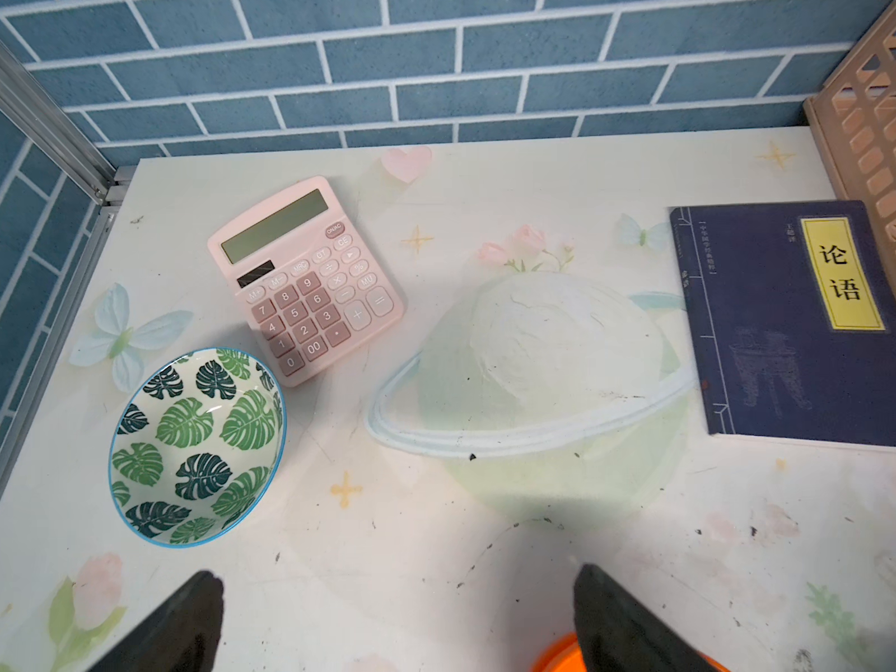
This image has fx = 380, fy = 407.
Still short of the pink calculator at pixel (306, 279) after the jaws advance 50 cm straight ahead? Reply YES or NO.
NO
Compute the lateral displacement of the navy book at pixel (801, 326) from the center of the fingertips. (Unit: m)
From here, 0.296 m right.
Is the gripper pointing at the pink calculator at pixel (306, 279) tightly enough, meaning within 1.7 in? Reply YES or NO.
NO
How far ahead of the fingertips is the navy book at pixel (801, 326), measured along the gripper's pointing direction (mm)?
Something like 193 mm.
